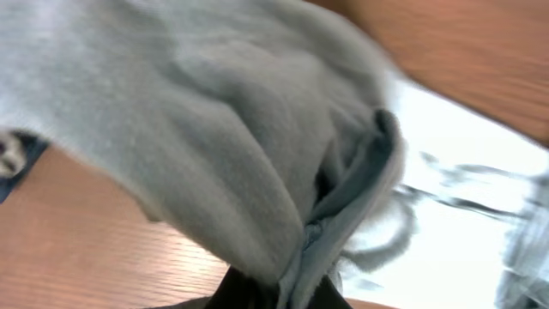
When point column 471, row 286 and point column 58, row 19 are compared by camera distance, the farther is point column 471, row 286.
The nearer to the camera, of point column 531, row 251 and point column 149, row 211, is point column 149, row 211.
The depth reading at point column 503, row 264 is 22.3 cm.
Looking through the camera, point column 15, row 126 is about 17.3 cm away.
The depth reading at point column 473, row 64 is 20.9 cm.
